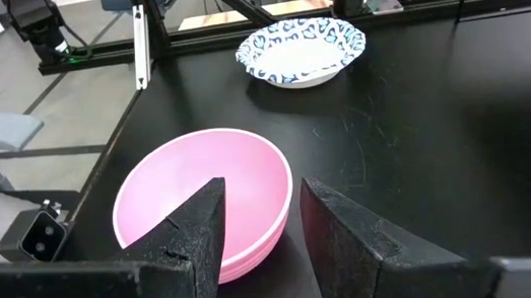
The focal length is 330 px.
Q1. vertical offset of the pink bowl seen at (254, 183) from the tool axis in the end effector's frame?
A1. You'd move 10 centimeters down.

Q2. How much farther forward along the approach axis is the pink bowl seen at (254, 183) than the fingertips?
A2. 19 centimeters more.

